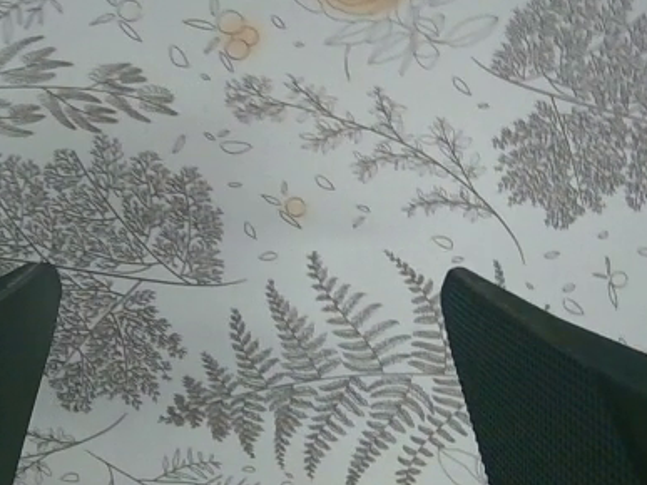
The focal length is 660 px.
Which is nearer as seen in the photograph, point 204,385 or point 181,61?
point 181,61

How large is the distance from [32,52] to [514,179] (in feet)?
0.610

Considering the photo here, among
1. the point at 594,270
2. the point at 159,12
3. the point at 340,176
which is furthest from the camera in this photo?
the point at 594,270

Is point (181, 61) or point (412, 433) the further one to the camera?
point (412, 433)

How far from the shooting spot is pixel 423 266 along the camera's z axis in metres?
0.260

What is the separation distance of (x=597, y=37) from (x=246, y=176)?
0.141 m

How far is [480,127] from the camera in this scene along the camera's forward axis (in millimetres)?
252

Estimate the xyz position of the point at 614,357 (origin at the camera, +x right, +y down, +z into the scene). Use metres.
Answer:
(0.040, 0.016, 0.097)

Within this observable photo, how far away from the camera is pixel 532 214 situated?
26.2cm

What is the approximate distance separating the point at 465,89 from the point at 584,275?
0.287ft

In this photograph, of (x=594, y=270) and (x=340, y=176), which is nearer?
(x=340, y=176)

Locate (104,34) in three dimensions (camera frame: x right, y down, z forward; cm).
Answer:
(-7.9, -7.5, 22.6)

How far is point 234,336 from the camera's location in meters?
0.255

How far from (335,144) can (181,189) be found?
6.0 centimetres

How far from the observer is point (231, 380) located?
25.8 centimetres

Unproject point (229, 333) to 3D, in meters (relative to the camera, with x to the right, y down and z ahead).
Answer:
(-0.037, 0.035, 0.255)

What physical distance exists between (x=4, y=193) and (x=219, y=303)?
0.299ft

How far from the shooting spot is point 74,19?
0.733 feet

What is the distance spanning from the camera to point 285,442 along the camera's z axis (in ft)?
0.874

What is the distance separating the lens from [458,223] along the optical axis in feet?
0.848

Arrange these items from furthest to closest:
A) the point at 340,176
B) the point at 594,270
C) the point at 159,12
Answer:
the point at 594,270 > the point at 340,176 > the point at 159,12

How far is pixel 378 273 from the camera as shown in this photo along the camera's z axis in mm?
258
